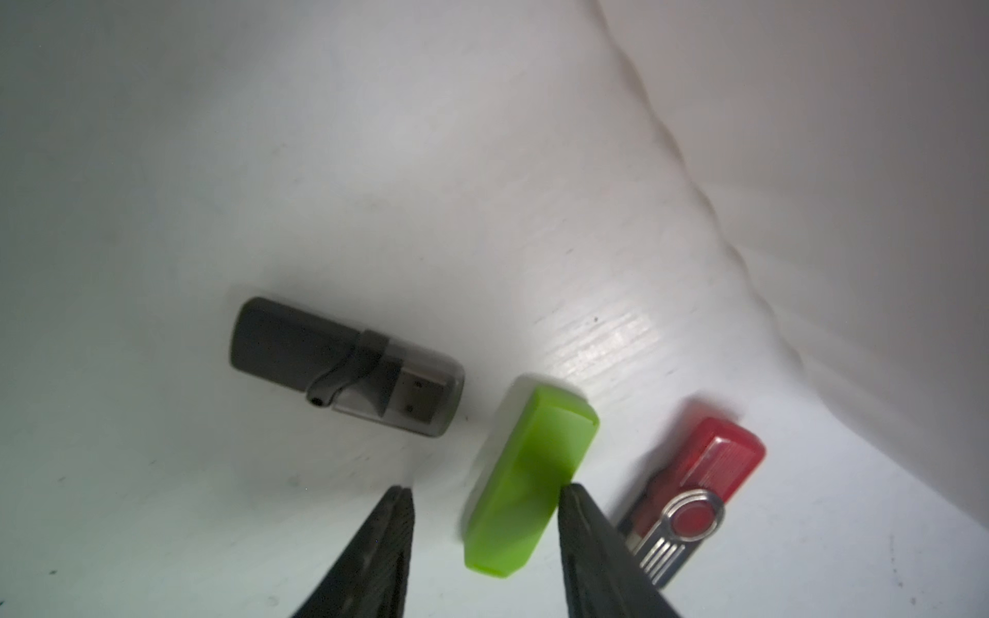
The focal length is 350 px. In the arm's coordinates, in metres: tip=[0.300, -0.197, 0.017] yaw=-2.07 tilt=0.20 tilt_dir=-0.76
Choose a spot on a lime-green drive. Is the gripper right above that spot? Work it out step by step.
Lime-green drive: at (529, 482)
Going straight down, the gripper lands at: (491, 497)
Offset right in the image ≈ 0.011 m
Offset up in the image ≈ 0.005 m
Image right, in the arm's axes = (cos(yaw), sin(yaw)) = (cos(-2.07), sin(-2.07)) = (-0.479, -0.878)
Image up, in the arm's axes = (-sin(yaw), cos(yaw)) = (0.878, -0.479)
Move = offset right × image right + offset up × image up = 0.011 × (-0.479, -0.878) + 0.005 × (0.878, -0.479) = (-0.001, -0.012) m
Target = tip + move = (0.300, -0.197) + (-0.001, -0.012) = (0.299, -0.209) m
Distance to move = √((-0.001)² + (-0.012)²) = 0.012 m
Lined up (within 0.02 m)? 0.012 < 0.02, so yes
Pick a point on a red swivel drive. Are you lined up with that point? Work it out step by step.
Red swivel drive: at (706, 469)
Going straight down, the gripper lands at: (491, 497)
Offset right in the image ≈ 0.060 m
Offset up in the image ≈ 0.007 m
Image right, in the arm's axes = (cos(yaw), sin(yaw)) = (cos(-2.07), sin(-2.07)) = (-0.479, -0.878)
Image up, in the arm's axes = (-sin(yaw), cos(yaw)) = (0.878, -0.479)
Move = offset right × image right + offset up × image up = 0.060 × (-0.479, -0.878) + 0.007 × (0.878, -0.479) = (-0.023, -0.056) m
Target = tip + move = (0.300, -0.197) + (-0.023, -0.056) = (0.277, -0.253) m
Distance to move = √((-0.023)² + (-0.056)²) = 0.061 m
Lined up (within 0.02 m)? 0.061 ≥ 0.02, so no
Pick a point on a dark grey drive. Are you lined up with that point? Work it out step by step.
Dark grey drive: at (343, 366)
Going straight down, the gripper lands at: (491, 497)
Offset right in the image ≈ -0.035 m
Offset up in the image ≈ 0.039 m
Image right, in the arm's axes = (cos(yaw), sin(yaw)) = (cos(-2.07), sin(-2.07)) = (-0.479, -0.878)
Image up, in the arm's axes = (-sin(yaw), cos(yaw)) = (0.878, -0.479)
Move = offset right × image right + offset up × image up = -0.035 × (-0.479, -0.878) + 0.039 × (0.878, -0.479) = (0.051, 0.012) m
Target = tip + move = (0.300, -0.197) + (0.051, 0.012) = (0.351, -0.185) m
Distance to move = √(0.051² + 0.012²) = 0.052 m
Lined up (within 0.02 m)? 0.052 ≥ 0.02, so no
